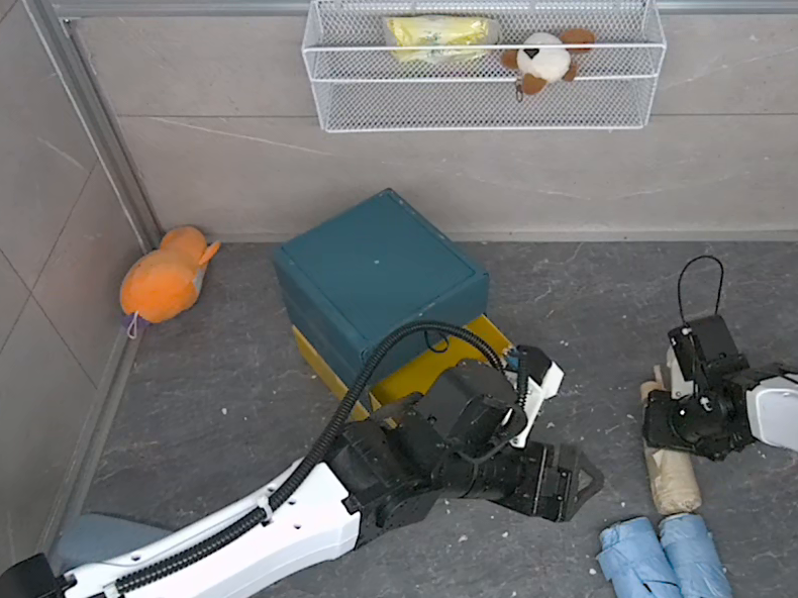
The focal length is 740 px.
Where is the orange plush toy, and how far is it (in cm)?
(160, 287), 107.6 cm
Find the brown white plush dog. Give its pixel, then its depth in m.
(539, 60), 0.870 m
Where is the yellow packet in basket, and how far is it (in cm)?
(435, 41), 85.3 cm
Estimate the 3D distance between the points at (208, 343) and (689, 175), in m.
0.79
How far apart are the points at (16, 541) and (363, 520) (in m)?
0.63
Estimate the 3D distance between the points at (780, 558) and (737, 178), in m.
0.59
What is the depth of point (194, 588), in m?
0.45
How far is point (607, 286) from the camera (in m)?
1.17
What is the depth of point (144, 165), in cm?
116.1
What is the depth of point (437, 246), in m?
0.92
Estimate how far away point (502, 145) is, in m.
1.13
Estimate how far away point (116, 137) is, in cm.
109.3
